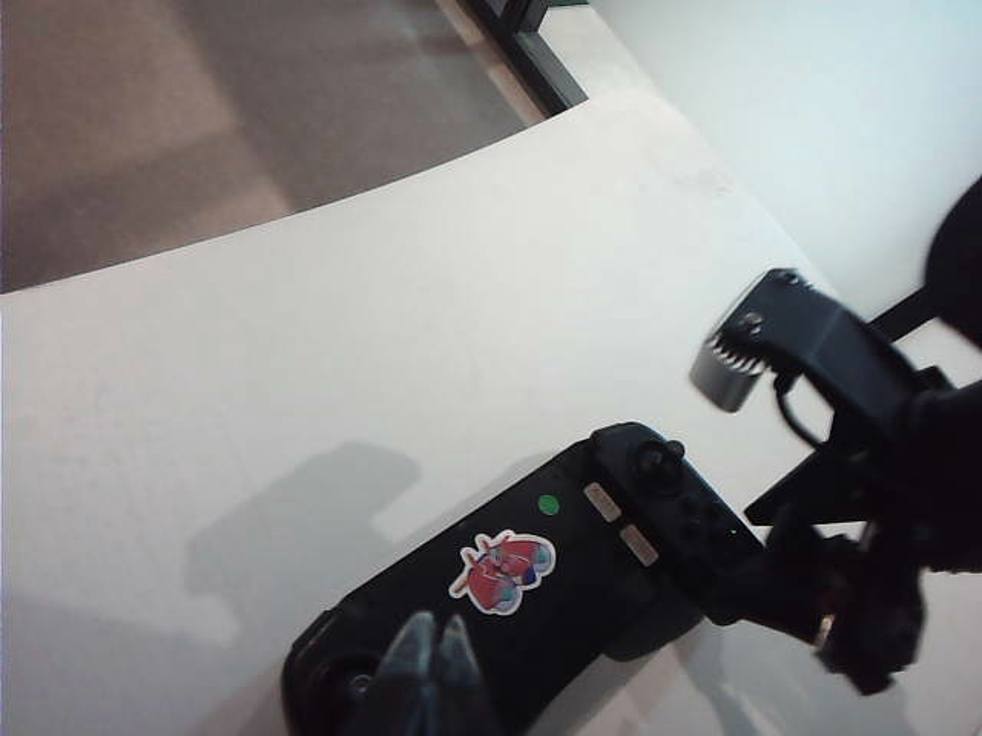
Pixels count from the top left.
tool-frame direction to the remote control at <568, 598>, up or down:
down
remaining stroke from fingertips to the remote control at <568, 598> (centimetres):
15
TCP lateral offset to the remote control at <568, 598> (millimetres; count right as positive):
35
